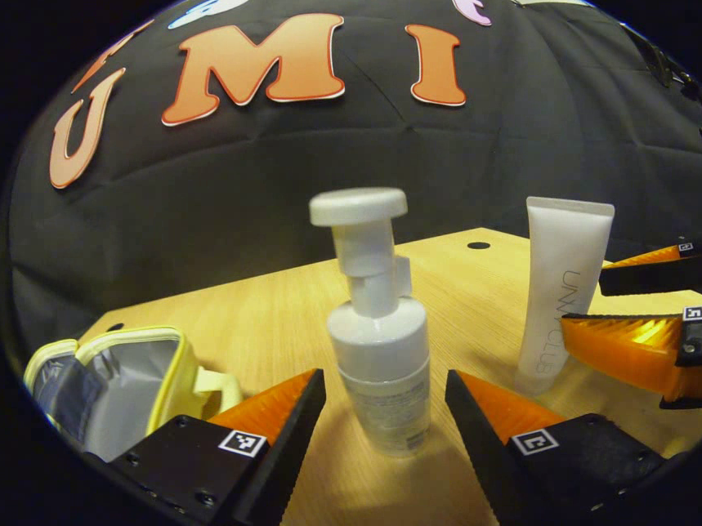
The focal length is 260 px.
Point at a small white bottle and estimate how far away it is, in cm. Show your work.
Location: (378, 323)
Opposite edges: (328, 329), (426, 314)
Size in the image = √((426 − 328)² + (329 − 314)²) = 99 px
Real size ≈ 4.2 cm
Depth = focal length × real size ÷ size in the image = 260 × 4.2 ÷ 99 = 11.0 cm
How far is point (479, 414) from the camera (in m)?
0.091
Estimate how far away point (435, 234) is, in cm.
66.6
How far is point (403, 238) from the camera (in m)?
0.641
